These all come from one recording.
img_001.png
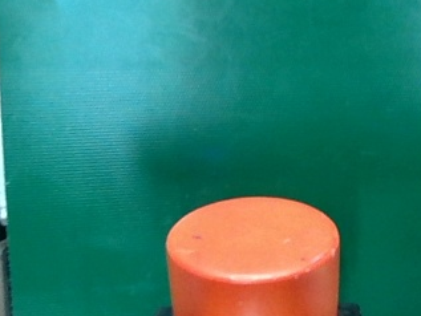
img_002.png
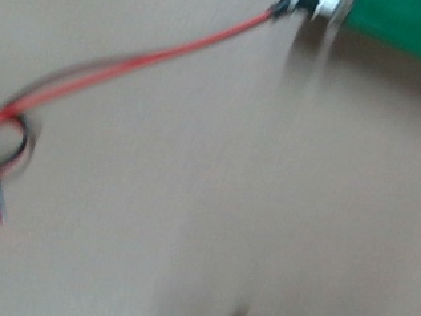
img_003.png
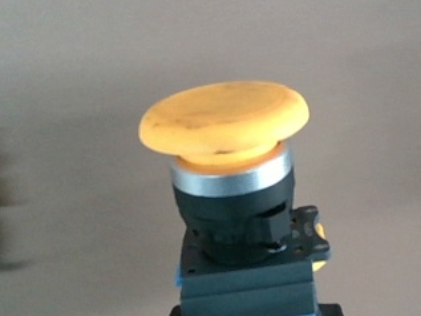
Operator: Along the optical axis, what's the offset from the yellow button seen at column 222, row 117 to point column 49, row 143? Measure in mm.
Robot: 153 mm
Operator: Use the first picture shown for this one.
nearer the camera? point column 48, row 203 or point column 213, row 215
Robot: Point column 213, row 215
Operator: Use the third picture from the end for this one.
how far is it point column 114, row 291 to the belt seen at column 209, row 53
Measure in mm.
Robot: 88 mm
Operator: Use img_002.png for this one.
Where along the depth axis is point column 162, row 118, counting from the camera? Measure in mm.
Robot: 314 mm
